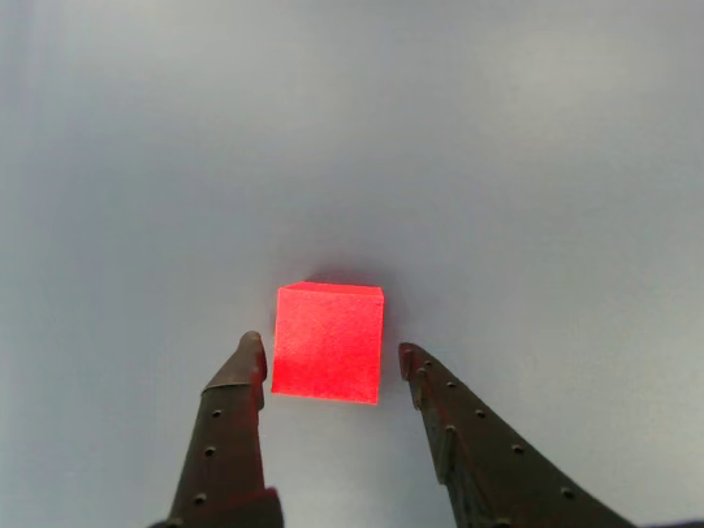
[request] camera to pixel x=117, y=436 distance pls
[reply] 15.6 centimeters
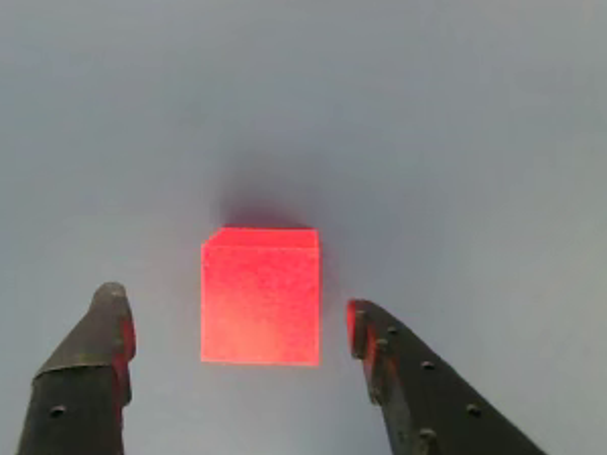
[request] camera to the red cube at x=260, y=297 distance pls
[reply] 13.9 centimeters
